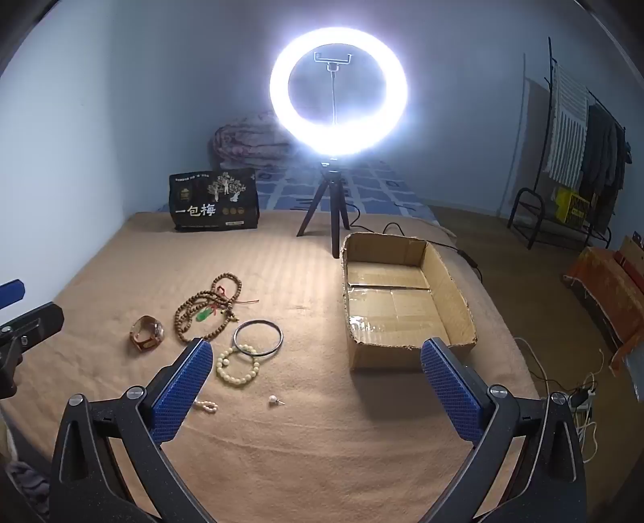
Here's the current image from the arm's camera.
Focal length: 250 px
farther from viewpoint the small pearl earring at (275, 399) vs the open cardboard box at (399, 298)	the open cardboard box
the brown leather watch at (147, 333) depth	320 mm
the green pendant at (202, 316) observed depth	359 mm
the black printed bag at (214, 205) vs pixel (395, 89) closest	pixel (395, 89)
further back: pixel (151, 217) or the black tripod at (334, 209)	pixel (151, 217)
pixel (358, 134) depth from viewpoint	420 mm
d(pixel (395, 89), the open cardboard box at (399, 298))	380 mm
